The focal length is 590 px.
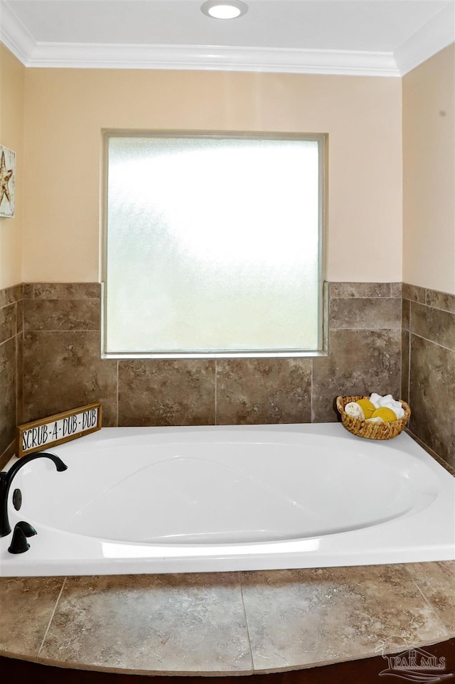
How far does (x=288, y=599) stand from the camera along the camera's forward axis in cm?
162

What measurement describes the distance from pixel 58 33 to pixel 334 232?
59.3 inches

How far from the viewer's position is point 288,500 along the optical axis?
2.69m

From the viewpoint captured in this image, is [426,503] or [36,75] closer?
[426,503]

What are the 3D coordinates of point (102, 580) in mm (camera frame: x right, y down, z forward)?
(-352, 673, 1677)

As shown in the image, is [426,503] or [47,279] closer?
[426,503]

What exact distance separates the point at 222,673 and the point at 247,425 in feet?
5.08

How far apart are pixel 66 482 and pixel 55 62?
187cm

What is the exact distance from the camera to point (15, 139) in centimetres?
263

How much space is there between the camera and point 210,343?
2967 mm

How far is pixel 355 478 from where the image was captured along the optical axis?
258 cm

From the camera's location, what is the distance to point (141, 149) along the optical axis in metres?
2.88

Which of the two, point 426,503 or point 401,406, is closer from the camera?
point 426,503

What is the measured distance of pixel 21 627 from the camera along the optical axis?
149 cm

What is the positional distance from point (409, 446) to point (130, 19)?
212cm

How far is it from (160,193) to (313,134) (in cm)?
79

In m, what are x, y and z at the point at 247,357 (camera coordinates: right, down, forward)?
(0.09, 0.07, 2.88)

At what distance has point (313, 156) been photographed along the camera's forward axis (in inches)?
116

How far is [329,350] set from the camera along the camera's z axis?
115 inches

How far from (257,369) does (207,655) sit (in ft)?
5.23

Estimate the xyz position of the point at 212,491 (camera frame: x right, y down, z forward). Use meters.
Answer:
(-0.07, 0.67, 2.68)
